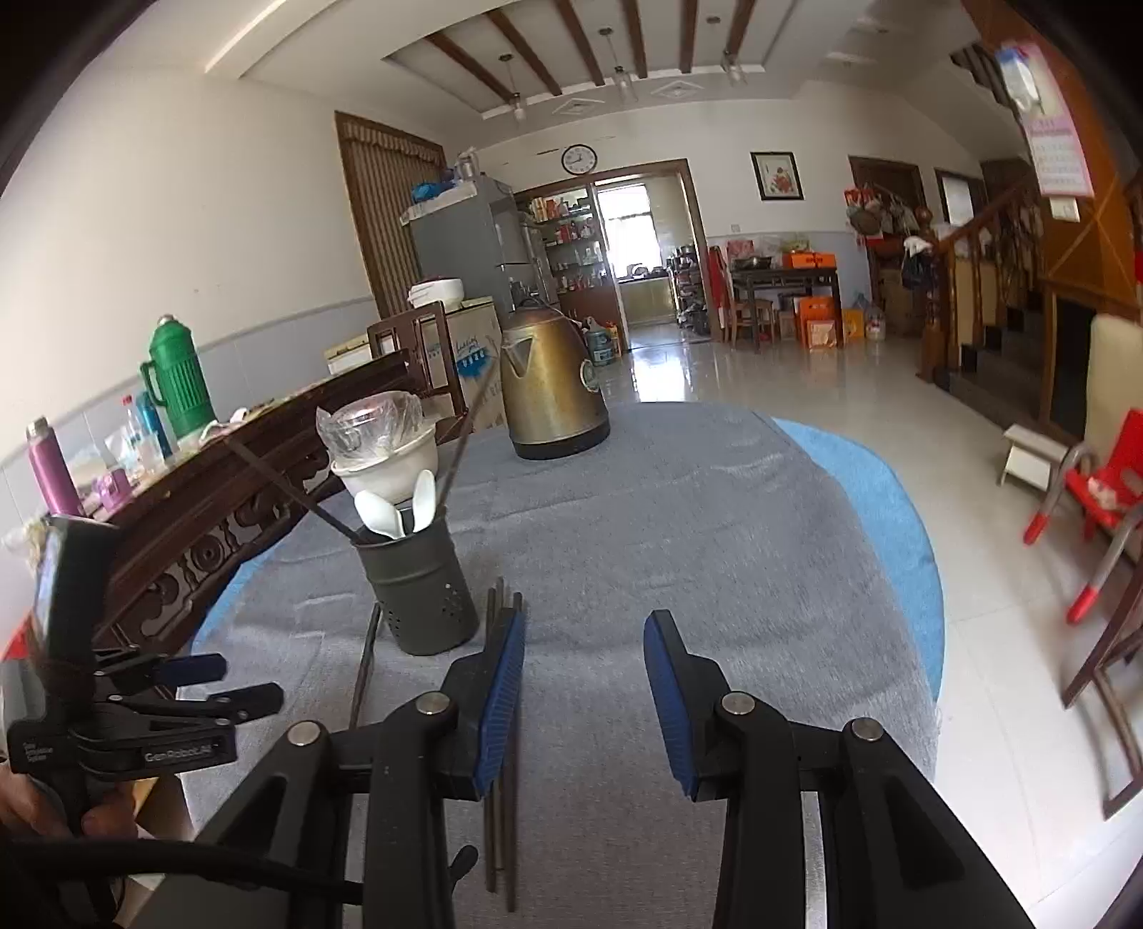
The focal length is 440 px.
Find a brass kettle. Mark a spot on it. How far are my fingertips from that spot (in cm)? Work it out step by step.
Where the fingertips would meet: at (581, 622), depth ≈ 12.9 cm
Brass kettle: at (553, 401), depth ≈ 59.7 cm
Forward = object depth - fingertip depth = 59.7 - 12.9 = 46.8 cm
Right of the fingertips ≈ -3.4 cm
Down from the fingertips ≈ -17.5 cm
Straight-line distance = sqrt(forward^2 + right^2 + down^2) = sqrt(46.8^2 + (-3.4)^2 + (-17.5)^2) = 50.1 cm
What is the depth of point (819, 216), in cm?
325.0
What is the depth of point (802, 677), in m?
0.23
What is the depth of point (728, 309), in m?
3.82
